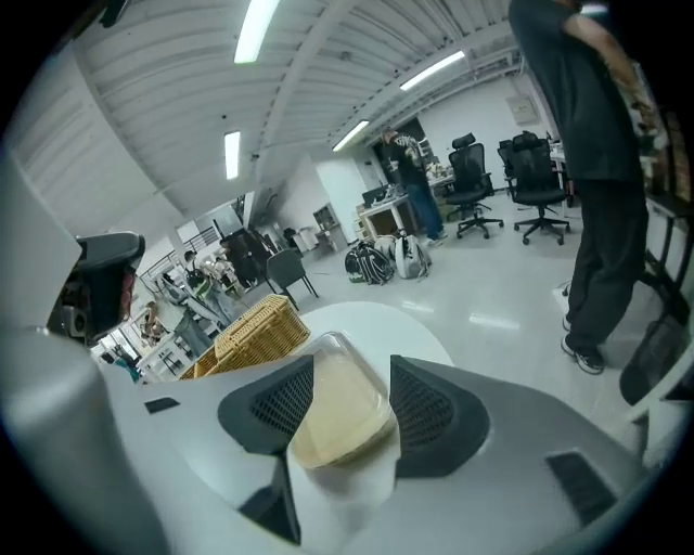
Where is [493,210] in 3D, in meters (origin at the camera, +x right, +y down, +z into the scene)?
(2.380, -1.077, 2.045)

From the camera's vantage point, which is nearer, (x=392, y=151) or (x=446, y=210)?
(x=392, y=151)

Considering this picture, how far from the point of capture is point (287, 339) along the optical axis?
0.316 meters

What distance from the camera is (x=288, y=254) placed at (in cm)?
190.5

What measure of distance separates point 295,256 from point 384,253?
107.0 centimetres

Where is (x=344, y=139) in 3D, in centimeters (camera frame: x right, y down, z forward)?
(-8.2, -302.9, 299.0)

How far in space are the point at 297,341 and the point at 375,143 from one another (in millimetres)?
5945

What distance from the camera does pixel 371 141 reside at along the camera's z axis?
13.030 ft

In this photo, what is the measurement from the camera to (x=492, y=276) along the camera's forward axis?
1074mm

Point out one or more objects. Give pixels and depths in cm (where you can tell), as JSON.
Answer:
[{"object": "container", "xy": [335, 417]}, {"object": "wicker box", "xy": [255, 326], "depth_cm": 27.6}]

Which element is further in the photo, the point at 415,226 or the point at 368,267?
the point at 415,226

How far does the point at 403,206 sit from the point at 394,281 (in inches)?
69.37

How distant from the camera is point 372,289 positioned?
1.785 m

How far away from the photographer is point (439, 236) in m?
1.969

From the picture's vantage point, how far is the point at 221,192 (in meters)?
3.151

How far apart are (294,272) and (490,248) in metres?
2.236

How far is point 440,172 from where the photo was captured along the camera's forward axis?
2.897 metres

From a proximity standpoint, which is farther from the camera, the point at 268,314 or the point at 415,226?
the point at 415,226
